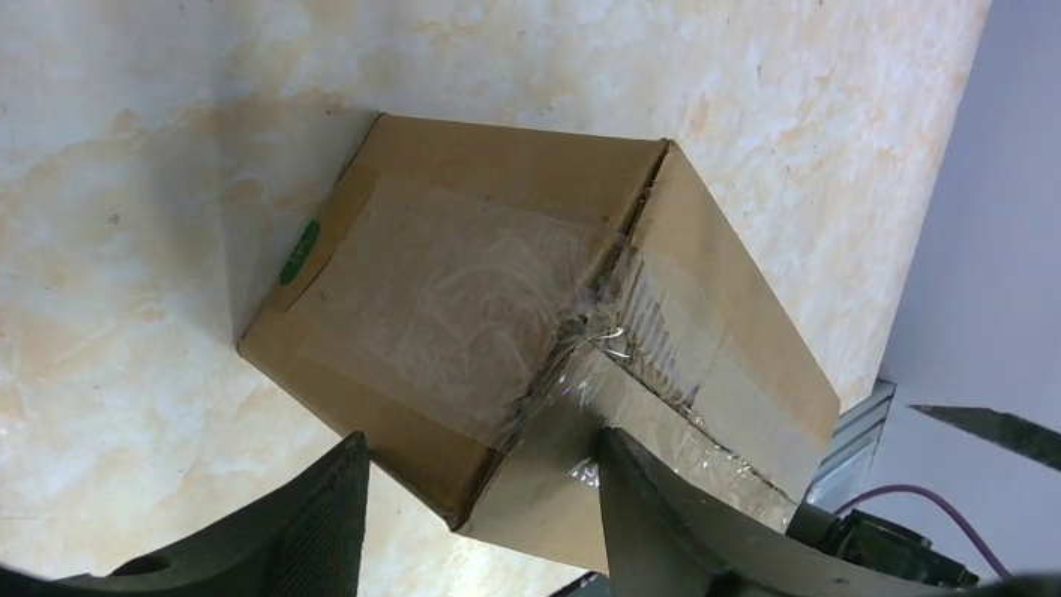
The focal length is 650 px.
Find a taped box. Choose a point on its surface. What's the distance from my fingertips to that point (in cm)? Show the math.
Where the fingertips would meet: at (487, 444), depth: about 14.9 cm
Taped box: at (522, 300), depth: about 14.1 cm
Ahead = object depth - fingertip depth = 14.1 - 14.9 = -0.8 cm
Right of the fingertips: about 0.8 cm
Down from the fingertips: about -3.2 cm
Distance = sqrt(ahead^2 + right^2 + down^2) = sqrt((-0.8)^2 + 0.8^2 + (-3.2)^2) = 3.4 cm
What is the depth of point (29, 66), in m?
0.154
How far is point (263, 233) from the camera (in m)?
0.206
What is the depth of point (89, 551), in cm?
20.2
